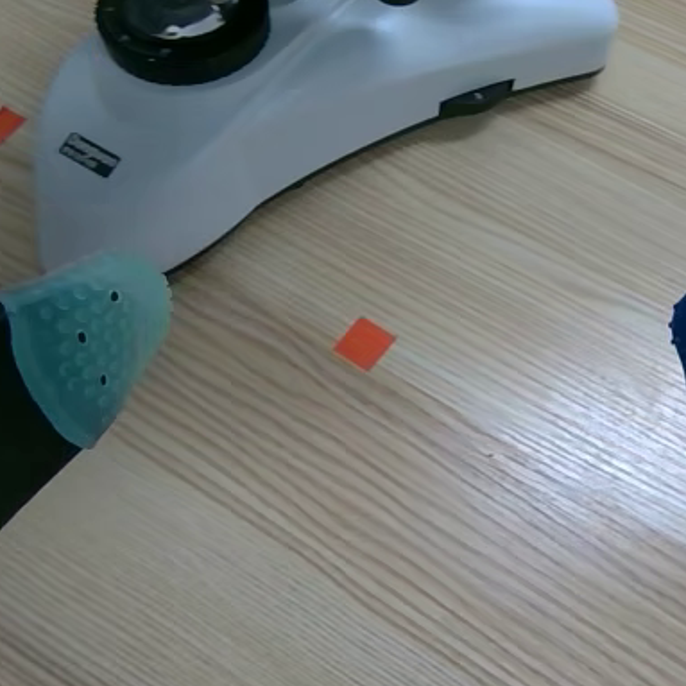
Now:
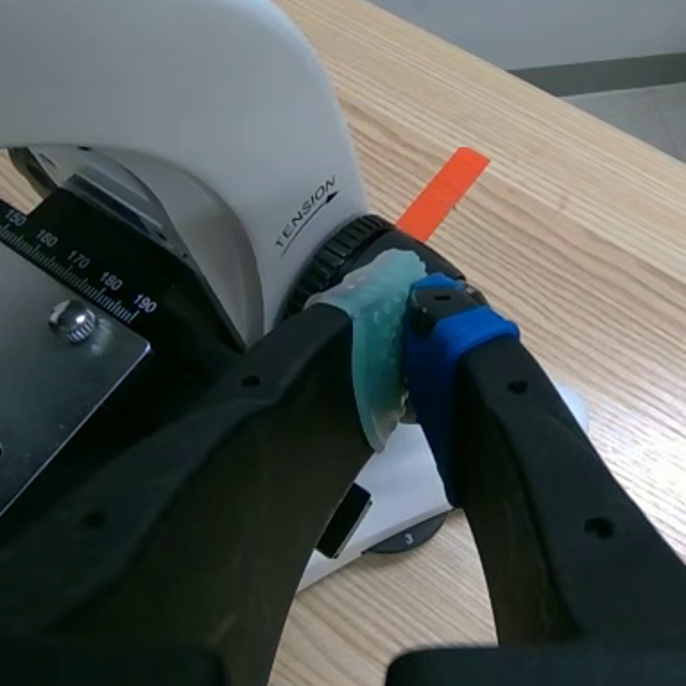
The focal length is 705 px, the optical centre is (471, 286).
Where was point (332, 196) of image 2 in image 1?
out of view
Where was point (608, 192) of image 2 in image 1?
out of view
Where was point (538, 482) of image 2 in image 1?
on the gripper
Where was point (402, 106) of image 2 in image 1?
out of view
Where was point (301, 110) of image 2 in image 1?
out of view
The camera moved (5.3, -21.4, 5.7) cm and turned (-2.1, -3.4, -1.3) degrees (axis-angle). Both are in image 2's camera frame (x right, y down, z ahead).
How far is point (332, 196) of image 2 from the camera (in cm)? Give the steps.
In image 1: out of view, so can't triangulate
Estimated depth ~ 20.1 cm
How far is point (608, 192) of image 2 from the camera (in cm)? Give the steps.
In image 1: out of view, so can't triangulate
Estimated depth ~ 41.0 cm
